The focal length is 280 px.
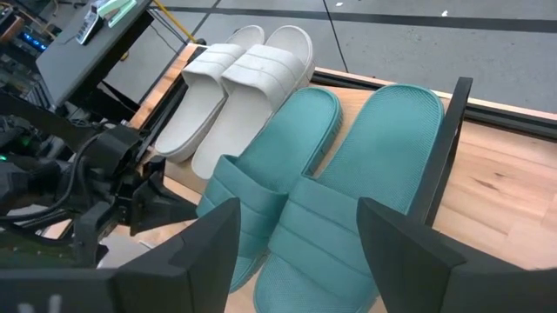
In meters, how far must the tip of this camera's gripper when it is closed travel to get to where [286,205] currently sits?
0.157

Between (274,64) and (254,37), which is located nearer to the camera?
(274,64)

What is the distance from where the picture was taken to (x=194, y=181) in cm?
41.8

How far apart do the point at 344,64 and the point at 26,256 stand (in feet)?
5.618

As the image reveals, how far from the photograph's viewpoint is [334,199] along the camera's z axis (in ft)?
0.765

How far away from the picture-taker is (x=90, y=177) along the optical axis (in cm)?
29.5

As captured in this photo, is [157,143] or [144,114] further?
[144,114]

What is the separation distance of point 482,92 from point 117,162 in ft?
4.879

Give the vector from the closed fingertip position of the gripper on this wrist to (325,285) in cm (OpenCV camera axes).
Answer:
(2.9, 8.2, 11.3)

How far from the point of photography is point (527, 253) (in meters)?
0.316

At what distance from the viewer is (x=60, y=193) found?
11.90 inches

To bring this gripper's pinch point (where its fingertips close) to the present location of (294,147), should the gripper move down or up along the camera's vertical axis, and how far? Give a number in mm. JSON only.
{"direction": "up", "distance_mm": 32}

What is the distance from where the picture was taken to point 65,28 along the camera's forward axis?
1.194 m

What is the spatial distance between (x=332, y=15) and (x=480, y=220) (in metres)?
2.004

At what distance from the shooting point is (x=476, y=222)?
0.352 meters

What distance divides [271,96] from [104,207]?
0.224 metres

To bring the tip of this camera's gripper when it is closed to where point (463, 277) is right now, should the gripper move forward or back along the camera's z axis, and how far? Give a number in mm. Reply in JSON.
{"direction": "back", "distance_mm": 53}

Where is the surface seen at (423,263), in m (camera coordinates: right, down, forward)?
(0.036, 0.025, 0.068)

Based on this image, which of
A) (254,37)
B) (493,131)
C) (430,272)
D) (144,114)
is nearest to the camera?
(430,272)

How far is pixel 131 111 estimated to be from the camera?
104.8 cm

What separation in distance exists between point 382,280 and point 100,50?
1.053m

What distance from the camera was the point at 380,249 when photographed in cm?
8.8

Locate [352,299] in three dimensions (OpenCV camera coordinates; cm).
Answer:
(5.8, 10.8, 21.6)

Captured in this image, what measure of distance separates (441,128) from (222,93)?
11.66 inches

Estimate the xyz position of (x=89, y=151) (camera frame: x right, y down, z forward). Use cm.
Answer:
(-19.4, -0.8, 29.0)

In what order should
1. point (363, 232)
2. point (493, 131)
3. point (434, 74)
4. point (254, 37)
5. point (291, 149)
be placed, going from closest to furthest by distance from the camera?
point (363, 232)
point (291, 149)
point (493, 131)
point (254, 37)
point (434, 74)

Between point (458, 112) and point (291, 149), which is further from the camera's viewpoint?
point (291, 149)
